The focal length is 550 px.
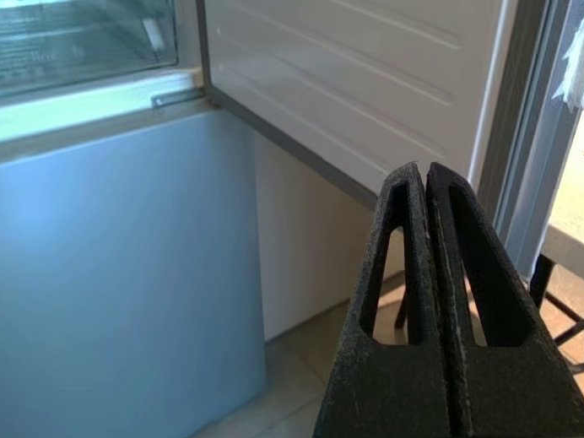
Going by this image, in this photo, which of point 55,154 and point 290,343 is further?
point 290,343

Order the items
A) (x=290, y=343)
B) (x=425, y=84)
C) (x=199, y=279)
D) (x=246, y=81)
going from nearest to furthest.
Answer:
(x=425, y=84) → (x=246, y=81) → (x=199, y=279) → (x=290, y=343)

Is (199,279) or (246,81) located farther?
(199,279)

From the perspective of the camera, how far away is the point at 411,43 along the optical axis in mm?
486

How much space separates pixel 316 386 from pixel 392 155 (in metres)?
0.993

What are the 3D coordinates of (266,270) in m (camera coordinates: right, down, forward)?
(-0.055, 0.115, 1.263)

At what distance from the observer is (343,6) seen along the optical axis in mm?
547

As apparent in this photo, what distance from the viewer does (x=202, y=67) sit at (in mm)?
874

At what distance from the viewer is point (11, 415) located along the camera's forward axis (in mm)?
976

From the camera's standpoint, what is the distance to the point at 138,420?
3.797 ft

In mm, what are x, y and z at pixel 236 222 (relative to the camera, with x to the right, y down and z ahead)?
(-99, 5, 1039)

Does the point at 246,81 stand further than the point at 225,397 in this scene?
No

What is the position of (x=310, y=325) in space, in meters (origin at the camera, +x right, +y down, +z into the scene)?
(0.055, 0.302, 1.585)

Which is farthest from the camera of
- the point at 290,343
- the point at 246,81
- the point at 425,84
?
the point at 290,343

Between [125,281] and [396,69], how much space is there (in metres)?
0.636

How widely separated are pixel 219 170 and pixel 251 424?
69.4cm

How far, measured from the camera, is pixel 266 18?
2.207ft

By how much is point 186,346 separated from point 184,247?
23.7 centimetres

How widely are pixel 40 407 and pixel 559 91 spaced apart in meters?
0.958

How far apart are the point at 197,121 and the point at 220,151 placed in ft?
0.234

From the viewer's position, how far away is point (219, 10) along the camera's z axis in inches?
30.25

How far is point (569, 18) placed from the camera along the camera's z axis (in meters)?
0.372

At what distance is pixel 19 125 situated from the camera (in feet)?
2.696
